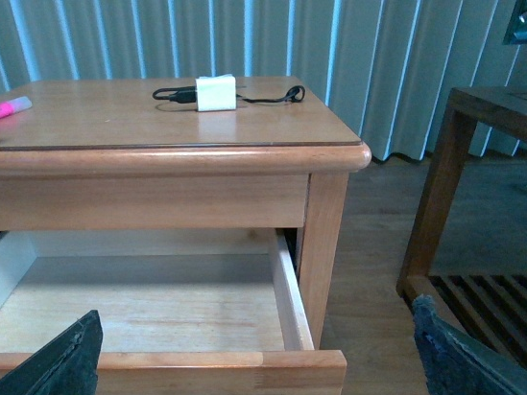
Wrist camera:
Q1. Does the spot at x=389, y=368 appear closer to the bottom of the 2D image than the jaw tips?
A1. yes

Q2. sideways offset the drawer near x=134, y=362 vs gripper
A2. left: 6.5 centimeters

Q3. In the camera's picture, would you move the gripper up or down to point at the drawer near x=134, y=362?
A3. down

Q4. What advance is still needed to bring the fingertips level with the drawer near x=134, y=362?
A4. 10.0 centimeters

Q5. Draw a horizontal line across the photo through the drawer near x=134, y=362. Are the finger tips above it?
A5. yes

